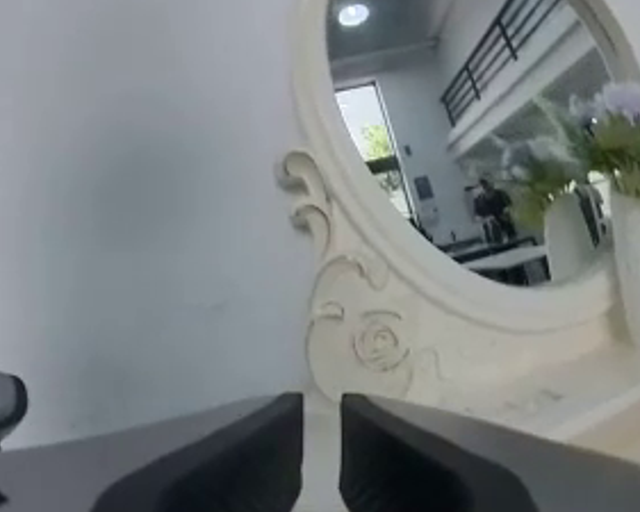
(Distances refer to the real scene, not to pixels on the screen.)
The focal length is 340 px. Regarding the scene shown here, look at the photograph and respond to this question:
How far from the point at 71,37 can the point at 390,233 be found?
595 mm

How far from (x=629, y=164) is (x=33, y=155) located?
2.611 feet

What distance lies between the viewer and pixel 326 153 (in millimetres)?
364

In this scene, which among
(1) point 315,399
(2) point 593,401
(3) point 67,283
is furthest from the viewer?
(3) point 67,283

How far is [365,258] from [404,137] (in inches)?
6.83

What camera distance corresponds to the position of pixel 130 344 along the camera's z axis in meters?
0.427

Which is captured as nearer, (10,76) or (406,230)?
(406,230)

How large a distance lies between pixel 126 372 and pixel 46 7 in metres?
0.647

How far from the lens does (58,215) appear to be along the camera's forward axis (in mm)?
429

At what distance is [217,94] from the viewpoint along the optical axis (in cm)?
42.4

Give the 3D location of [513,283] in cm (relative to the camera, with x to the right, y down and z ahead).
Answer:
(22.3, 3.5, 36.9)

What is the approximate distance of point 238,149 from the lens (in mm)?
424

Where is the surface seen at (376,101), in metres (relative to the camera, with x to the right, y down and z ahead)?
(0.072, -0.194, 0.401)

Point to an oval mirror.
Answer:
(497, 135)

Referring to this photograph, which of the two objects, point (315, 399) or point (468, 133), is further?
point (468, 133)

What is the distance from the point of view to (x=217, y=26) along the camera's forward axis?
1.382ft

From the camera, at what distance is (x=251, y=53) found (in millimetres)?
421

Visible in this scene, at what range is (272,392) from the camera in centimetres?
41.9
